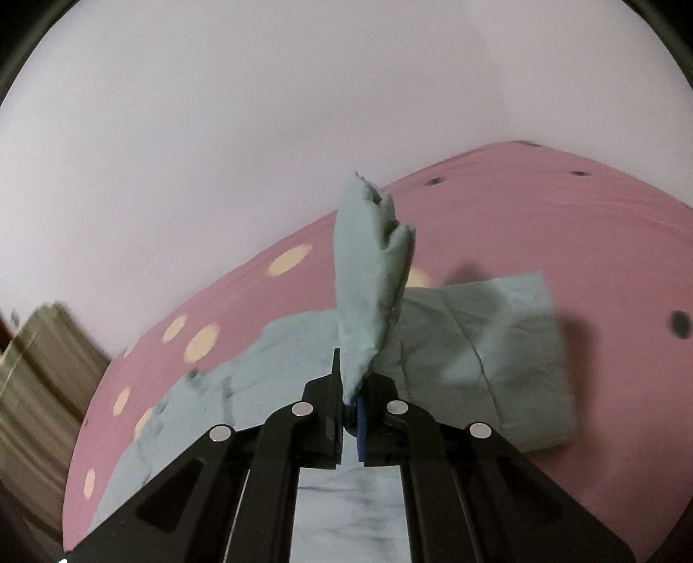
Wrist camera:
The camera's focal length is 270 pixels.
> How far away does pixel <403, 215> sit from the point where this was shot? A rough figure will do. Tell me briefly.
Somewhere near 480 mm.
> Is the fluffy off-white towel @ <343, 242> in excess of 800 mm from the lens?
I don't see any fluffy off-white towel in this image.
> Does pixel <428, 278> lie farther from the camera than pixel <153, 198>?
no
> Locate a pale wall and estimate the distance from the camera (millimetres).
<303, 108>, 522 mm
